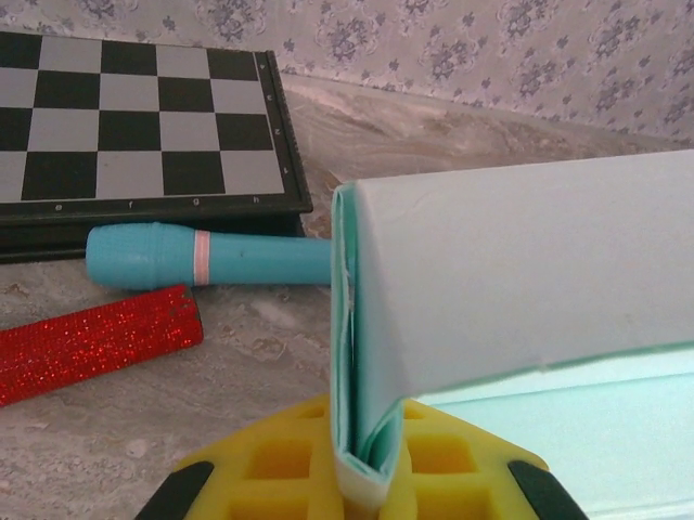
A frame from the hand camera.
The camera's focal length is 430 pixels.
more distant of the spot at pixel column 226, row 185 / the spot at pixel column 129, row 29: The spot at pixel column 129, row 29
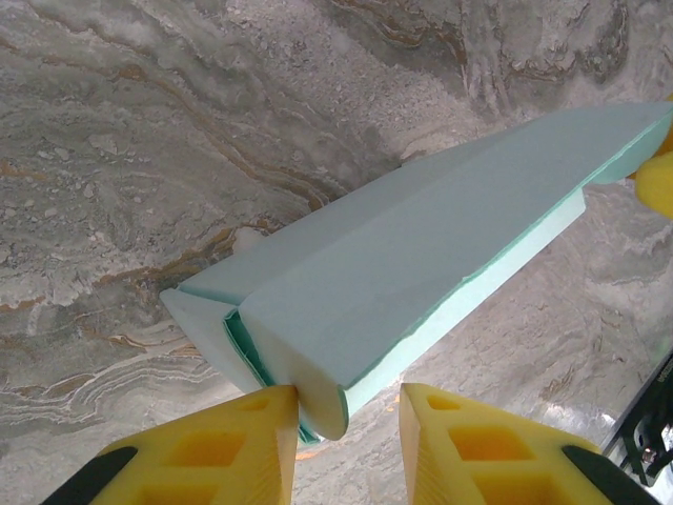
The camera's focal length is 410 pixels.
more distant of the spot at pixel column 267, row 223 / the spot at pixel column 648, row 431: The spot at pixel column 648, row 431
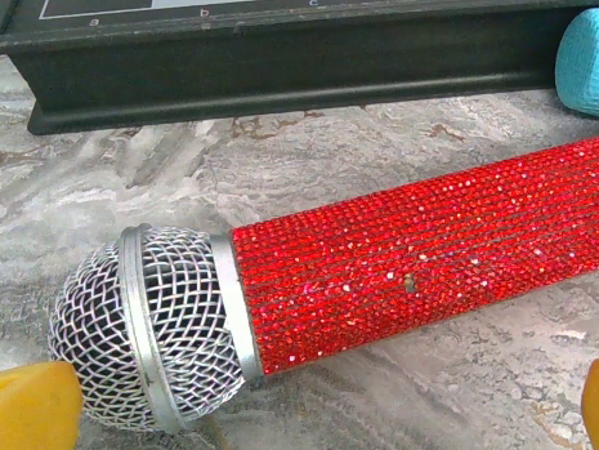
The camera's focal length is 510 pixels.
more distant of the spot at pixel column 447, row 134 / the spot at pixel column 555, row 273: The spot at pixel column 447, row 134
